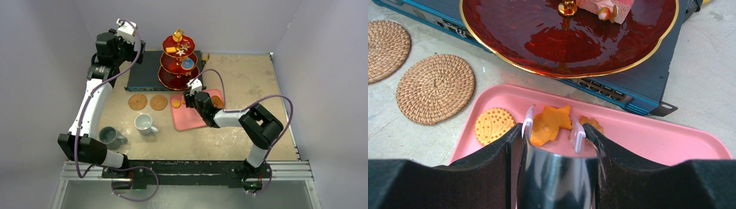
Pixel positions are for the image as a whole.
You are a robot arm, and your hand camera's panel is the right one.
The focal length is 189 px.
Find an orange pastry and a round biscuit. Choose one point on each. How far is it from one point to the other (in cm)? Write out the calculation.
Orange pastry: at (550, 123), depth ≈ 21.6 cm
Round biscuit: at (493, 125), depth ≈ 21.9 cm
Gap across the image ≈ 6.5 cm
Depth gap = 21.9 − 21.6 = 0.3 cm
Straight-line distance = √(gap across the image² + depth gap²) = √(6.5² + 0.3²) = 6.5 cm
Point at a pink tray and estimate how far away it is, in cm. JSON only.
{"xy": [672, 139], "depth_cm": 22.5}
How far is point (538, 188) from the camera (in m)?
0.092
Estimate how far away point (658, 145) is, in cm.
22.3
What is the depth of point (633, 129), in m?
0.230
